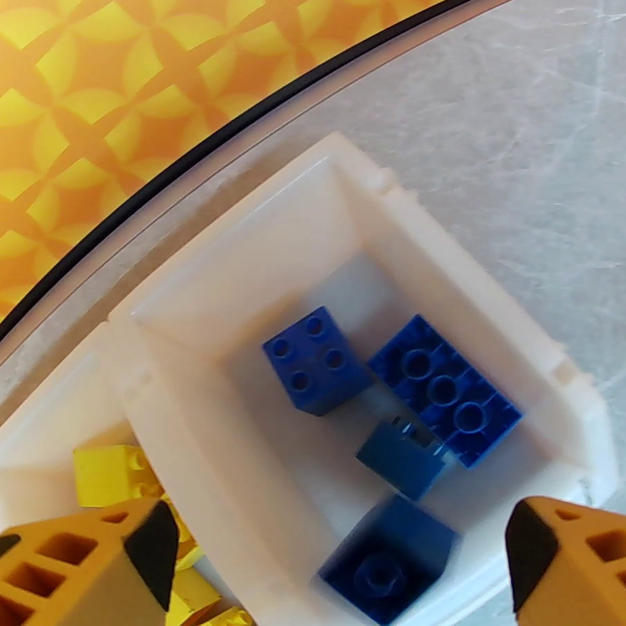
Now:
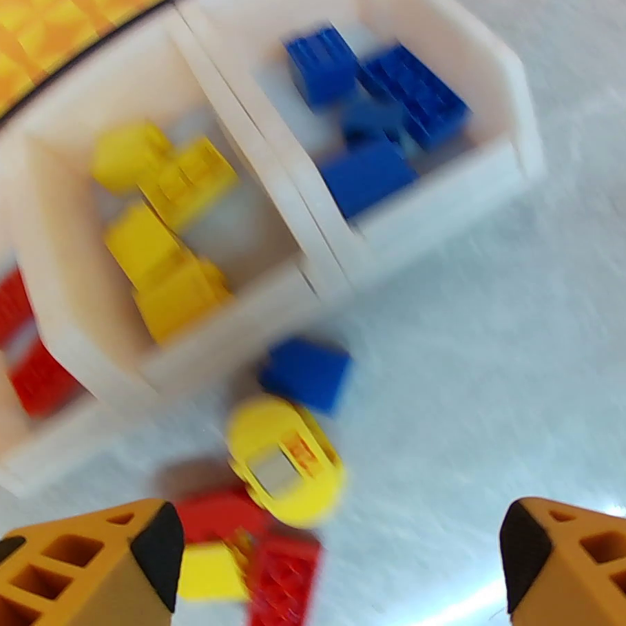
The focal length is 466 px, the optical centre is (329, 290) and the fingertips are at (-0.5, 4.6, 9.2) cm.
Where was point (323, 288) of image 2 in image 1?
out of view
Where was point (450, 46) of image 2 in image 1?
[499, 351]
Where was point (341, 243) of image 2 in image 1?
out of view
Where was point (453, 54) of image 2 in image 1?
[503, 360]
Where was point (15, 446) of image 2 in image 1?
out of view
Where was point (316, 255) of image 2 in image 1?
out of view
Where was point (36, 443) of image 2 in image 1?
out of view
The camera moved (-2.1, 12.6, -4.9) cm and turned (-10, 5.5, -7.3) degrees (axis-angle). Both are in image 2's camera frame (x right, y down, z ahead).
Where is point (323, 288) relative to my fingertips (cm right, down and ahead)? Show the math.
Same point in image 1: out of view, so can't triangulate
Depth by eye ≈ 20.8 cm
Right of the camera = (x - centre x) * depth / focal length = (323 - 329) * 20.8 / 466 = -0.3 cm
Down from the camera = (y - centre y) * depth / focal length = (288 - 290) * 20.8 / 466 = -0.1 cm
From the fingertips = (right, down, depth) - fingertips = (-0.3, -0.1, 20.8) - (-0.5, 4.6, 9.2) = (0.2, -4.7, 11.6) cm
Between the fingers? no
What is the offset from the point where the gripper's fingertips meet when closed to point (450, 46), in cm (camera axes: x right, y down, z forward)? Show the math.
Same point in image 1: (499, 351)
Lens distortion: too large to triangulate
Depth by eye ≈ 20.8 cm
Right of the camera ≈ 6.3 cm
Down from the camera ≈ -12.6 cm
From the fingertips = (right, down, depth) - fingertips = (6.3, -12.6, 20.8) - (-0.5, 4.6, 9.2) = (6.8, -17.2, 11.6) cm
Between the fingers? no
